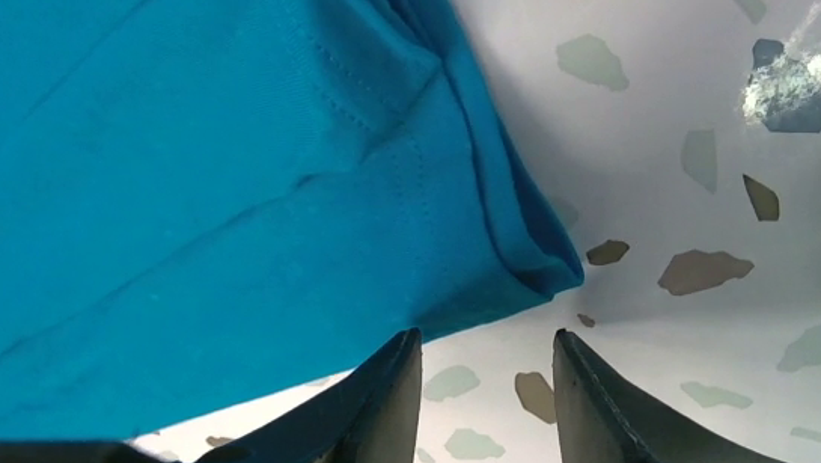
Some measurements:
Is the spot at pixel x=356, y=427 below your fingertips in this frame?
Yes
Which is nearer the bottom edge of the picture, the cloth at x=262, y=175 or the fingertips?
The fingertips
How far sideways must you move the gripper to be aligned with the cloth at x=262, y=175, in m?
Left by 0.056 m
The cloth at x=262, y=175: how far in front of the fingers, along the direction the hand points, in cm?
3.2 cm
